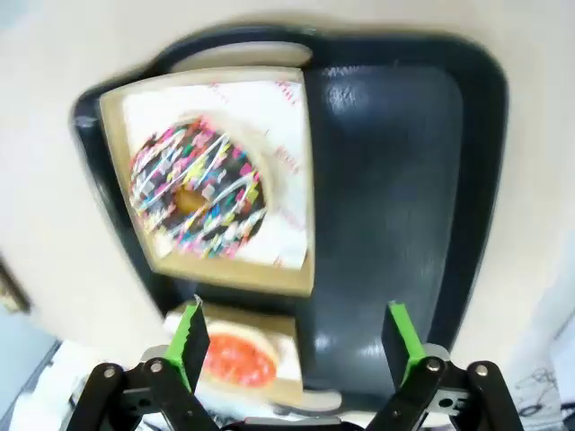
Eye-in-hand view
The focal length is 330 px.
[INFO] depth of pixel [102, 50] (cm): 18.4
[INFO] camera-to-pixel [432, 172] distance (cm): 18.4
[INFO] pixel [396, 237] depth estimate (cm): 21.6
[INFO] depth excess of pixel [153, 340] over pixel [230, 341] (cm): 12.4
